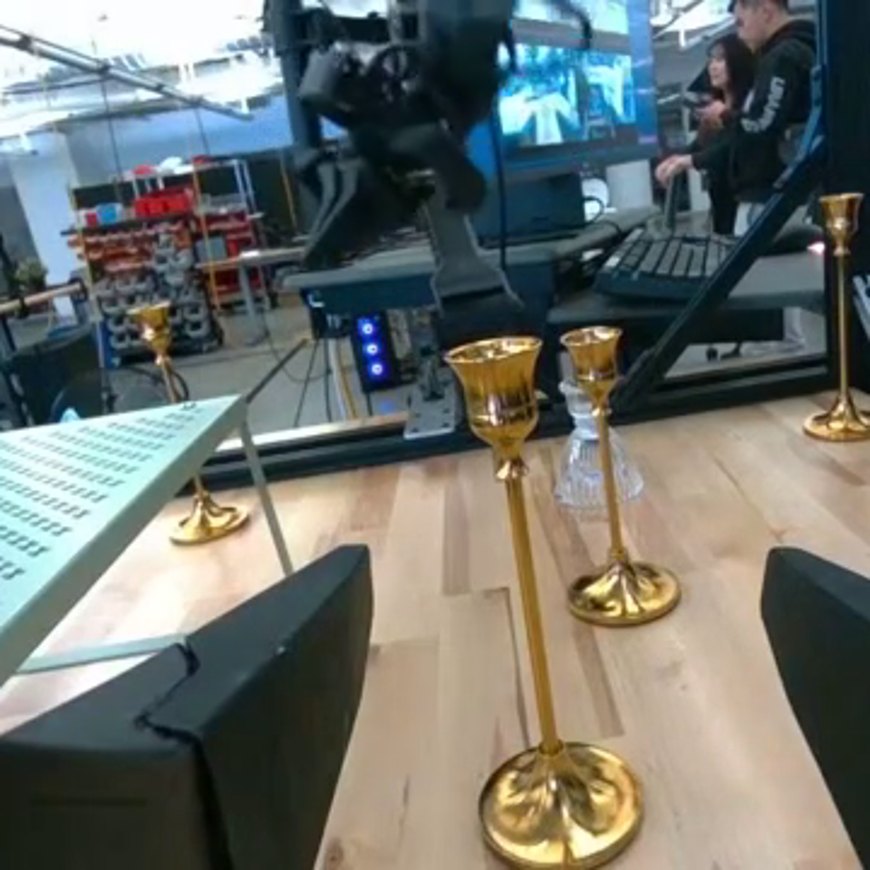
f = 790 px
Q: Measure the gap from the fingertips to the gold candle stick holder at (559, 805). Answer in cm. Format: JSON
A: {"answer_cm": 20.8}
